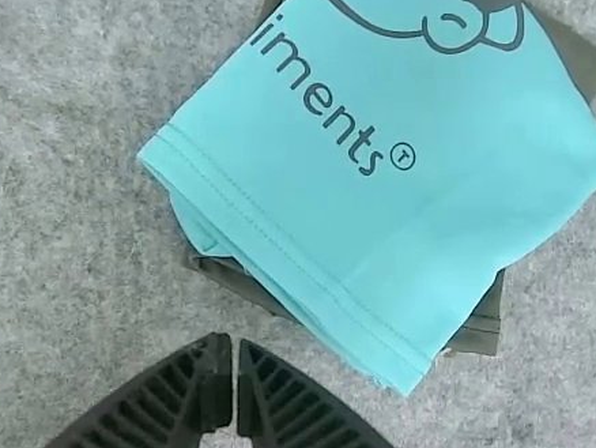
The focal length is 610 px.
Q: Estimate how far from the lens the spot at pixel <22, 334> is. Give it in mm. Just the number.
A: 259
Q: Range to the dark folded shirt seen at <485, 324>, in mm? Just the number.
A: 290
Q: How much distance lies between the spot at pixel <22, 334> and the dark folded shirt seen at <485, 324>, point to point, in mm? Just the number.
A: 209
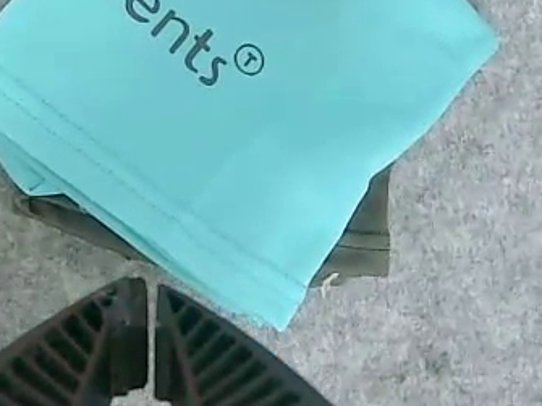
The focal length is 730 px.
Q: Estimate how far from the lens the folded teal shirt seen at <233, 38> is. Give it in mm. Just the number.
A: 266
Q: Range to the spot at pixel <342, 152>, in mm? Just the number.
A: 268
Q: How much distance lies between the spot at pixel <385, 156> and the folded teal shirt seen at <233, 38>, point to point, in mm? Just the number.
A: 71
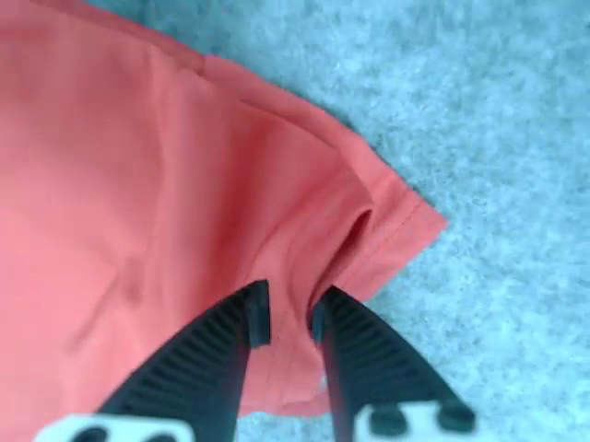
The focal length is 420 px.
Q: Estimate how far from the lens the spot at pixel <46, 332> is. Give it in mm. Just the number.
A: 160
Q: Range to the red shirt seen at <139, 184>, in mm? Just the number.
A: 139
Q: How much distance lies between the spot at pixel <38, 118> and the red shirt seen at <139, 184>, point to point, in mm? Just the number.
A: 37
